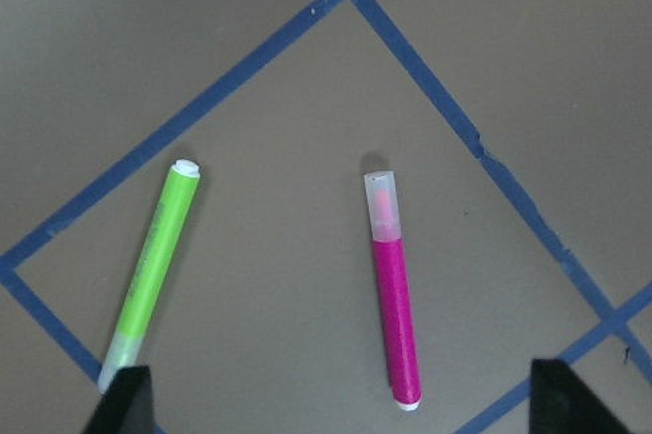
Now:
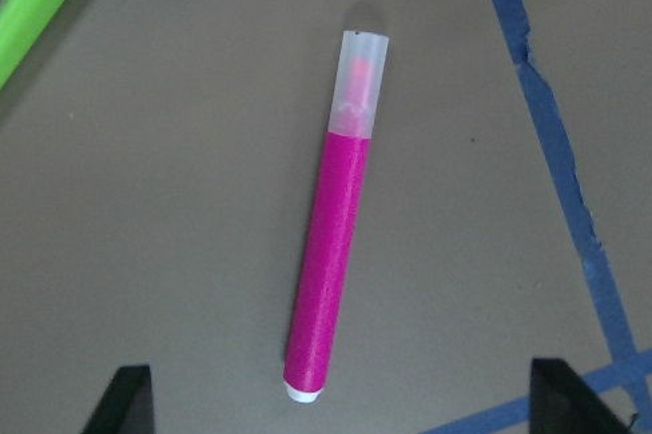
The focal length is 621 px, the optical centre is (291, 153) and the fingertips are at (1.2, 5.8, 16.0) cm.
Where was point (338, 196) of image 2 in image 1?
[393, 280]
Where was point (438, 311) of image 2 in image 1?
[478, 325]
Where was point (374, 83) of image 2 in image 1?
[393, 202]
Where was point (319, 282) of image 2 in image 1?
[398, 334]
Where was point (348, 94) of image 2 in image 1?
[379, 215]
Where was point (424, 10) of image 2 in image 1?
[408, 145]
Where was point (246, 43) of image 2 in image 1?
[304, 200]
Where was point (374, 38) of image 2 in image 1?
[384, 175]
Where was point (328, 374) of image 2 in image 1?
[421, 388]
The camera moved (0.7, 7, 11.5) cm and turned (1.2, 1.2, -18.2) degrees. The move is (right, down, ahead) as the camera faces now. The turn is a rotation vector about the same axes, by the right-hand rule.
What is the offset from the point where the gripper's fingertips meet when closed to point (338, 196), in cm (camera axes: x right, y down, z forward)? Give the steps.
Match in image 1: (393, 280)
Lens distortion: small
Without the rotation = (393, 280) rotated by (-1.2, -1.2, 18.2) degrees = (334, 317)
Shift in y = 317 − 196 = 121 px
Pixels from centre = 317 − 153 = 164 px
Depth = (focal length × move down − pixels from centre × move ahead) ÷ shift = (621 × 7 − 164 × 11.5) ÷ 121 = (4347 − 1886) ÷ 121 = 2461 ÷ 121 = 20.3 cm
Right of the camera = (x − centre x) × depth ÷ focal length = (338 − 291) × 20.3 ÷ 621 = 1.5 cm
Down from the camera = (y − centre y) × depth ÷ focal length = (196 − 153) × 20.3 ÷ 621 = 1.4 cm
From the fingertips = (right, down, depth) − fingertips = (1.5, 1.4, 20.3) − (1.2, 5.8, 16.0) = (0.3, -4.4, 4.3) cm
Is that point where the fingertips would close? no
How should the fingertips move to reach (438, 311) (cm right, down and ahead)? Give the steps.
Match in image 1: (478, 325)
Lens distortion: small
Without the rotation = (478, 325) rotated by (-1.2, -1.2, 18.2) degrees = (400, 386)
Shift in y = 386 − 311 = 75 px
Pixels from centre = 386 − 153 = 233 px
Depth = (focal length × move down − pixels from centre × move ahead) ÷ shift = (621 × 7 − 233 × 11.5) ÷ 75 = (4347 − 2679.5) ÷ 75 = 1667.5 ÷ 75 = 22.2 cm
Right of the camera = (x − centre x) × depth ÷ focal length = (438 − 291) × 22.2 ÷ 621 = 5.3 cm
Down from the camera = (y − centre y) × depth ÷ focal length = (311 − 153) × 22.2 ÷ 621 = 5.6 cm
From the fingertips = (right, down, depth) − fingertips = (5.3, 5.6, 22.2) − (1.2, 5.8, 16.0) = (4.1, -0.2, 6.2) cm
Is that point where the fingertips would close? no
